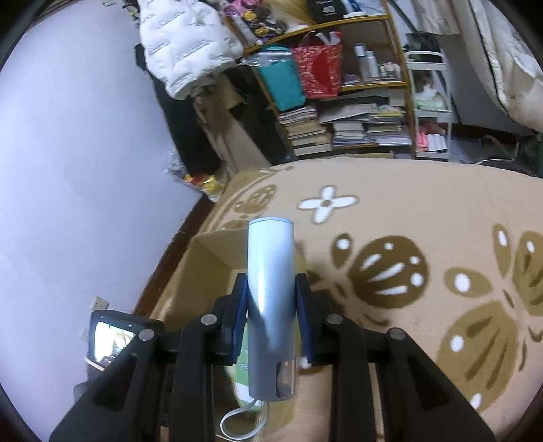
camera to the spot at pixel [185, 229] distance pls 124.0 cm
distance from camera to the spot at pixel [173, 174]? 113.0 cm
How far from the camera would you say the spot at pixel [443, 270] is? 21.3 cm
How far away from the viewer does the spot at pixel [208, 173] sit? 108.0 cm
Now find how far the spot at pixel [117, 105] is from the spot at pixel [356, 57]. 122.6 cm
